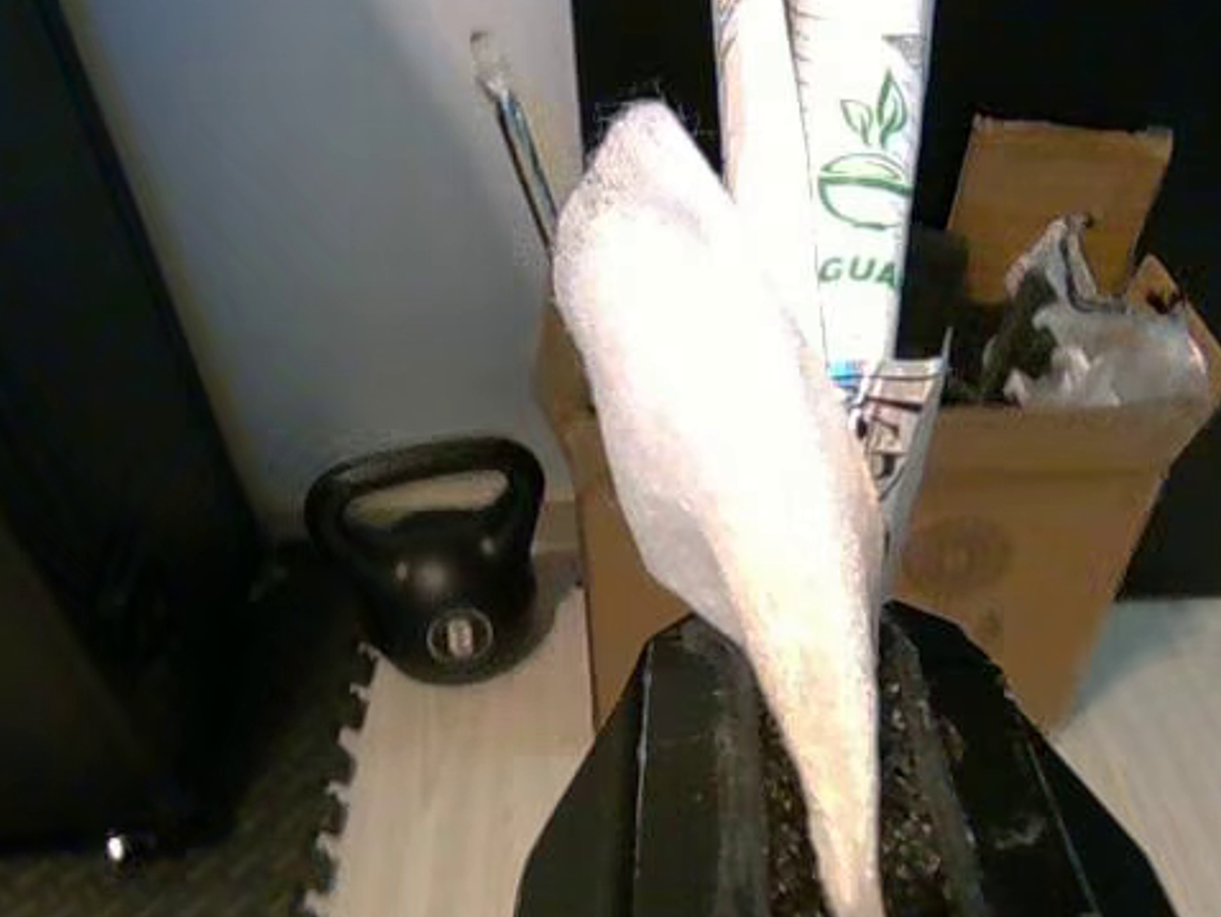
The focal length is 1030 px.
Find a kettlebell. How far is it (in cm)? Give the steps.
Position in the image: (440, 570)
Edges: (330, 559), (530, 559)
Size in the image = 530 - 330 = 200 px
Actual size ≈ 17.3 cm
Depth = focal length * actual size / size in the image = 1030 * 17.3 / 200 = 89.1 cm
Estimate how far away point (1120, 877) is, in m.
0.06
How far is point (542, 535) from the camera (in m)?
1.07
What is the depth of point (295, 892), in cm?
81.0
